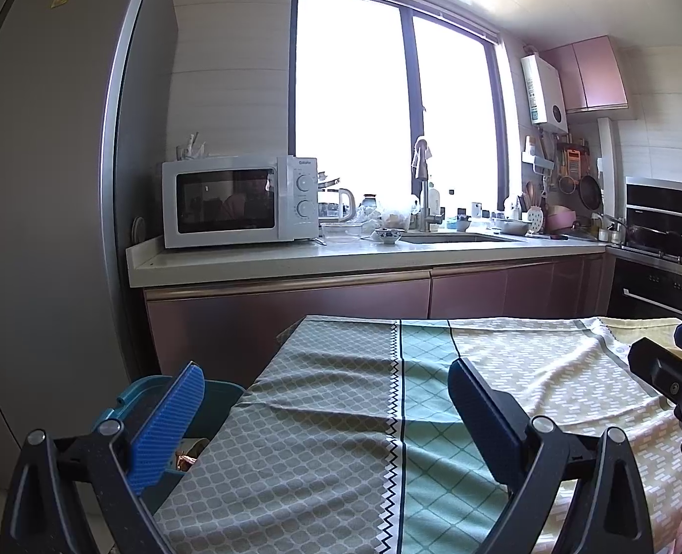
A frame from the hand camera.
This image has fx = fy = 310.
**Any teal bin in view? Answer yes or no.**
yes

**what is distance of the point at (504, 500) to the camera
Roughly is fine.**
16 cm

